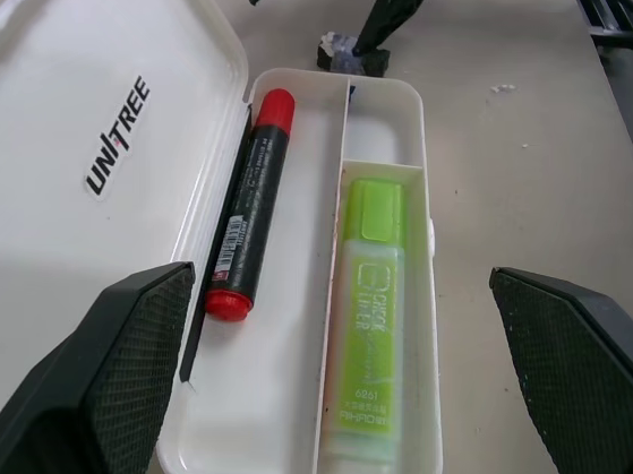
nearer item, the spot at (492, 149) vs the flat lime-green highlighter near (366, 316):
the flat lime-green highlighter near (366, 316)
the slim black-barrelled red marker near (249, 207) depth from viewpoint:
17.7 centimetres
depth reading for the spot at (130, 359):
6.8 centimetres
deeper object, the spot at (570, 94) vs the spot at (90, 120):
the spot at (570, 94)
